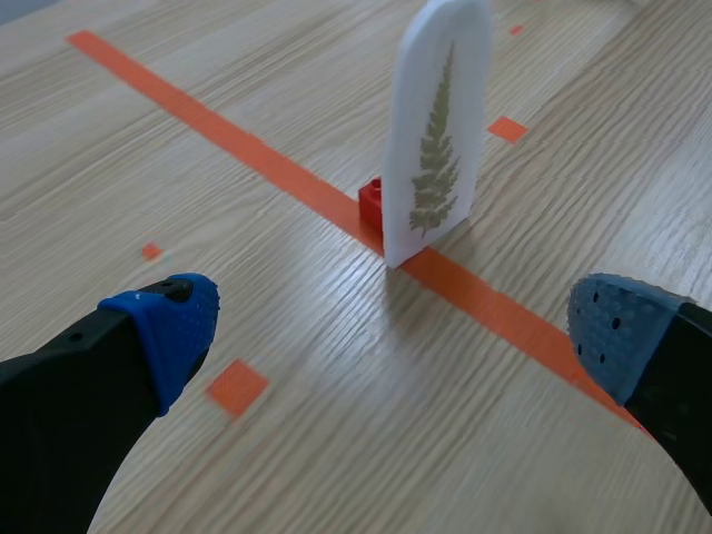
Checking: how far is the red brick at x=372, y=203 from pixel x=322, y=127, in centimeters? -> From the red brick at x=372, y=203 to pixel x=322, y=127 it is 8.6 centimeters.
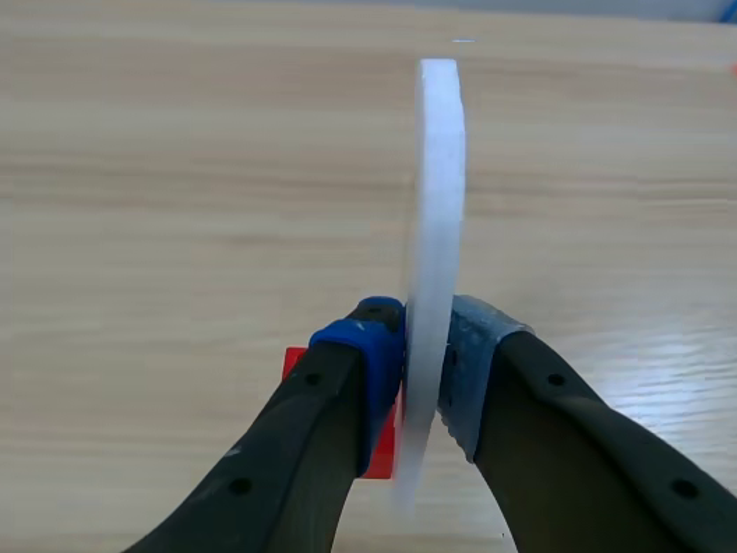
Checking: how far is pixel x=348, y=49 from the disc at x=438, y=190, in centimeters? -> From pixel x=348, y=49 to the disc at x=438, y=190 it is 30.5 centimeters.
